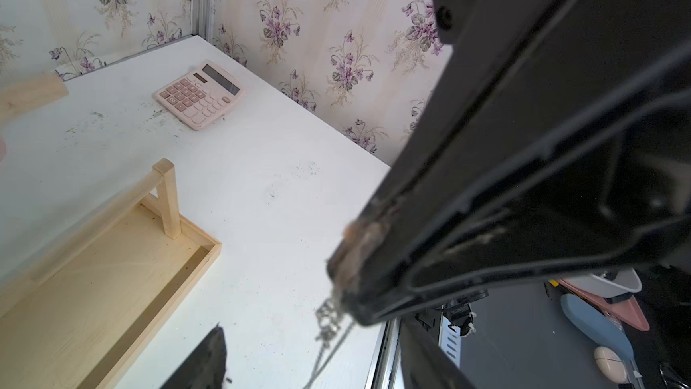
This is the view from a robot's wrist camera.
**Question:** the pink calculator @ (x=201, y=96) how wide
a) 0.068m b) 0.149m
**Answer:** b)

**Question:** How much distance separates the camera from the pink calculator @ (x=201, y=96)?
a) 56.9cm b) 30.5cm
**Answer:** a)

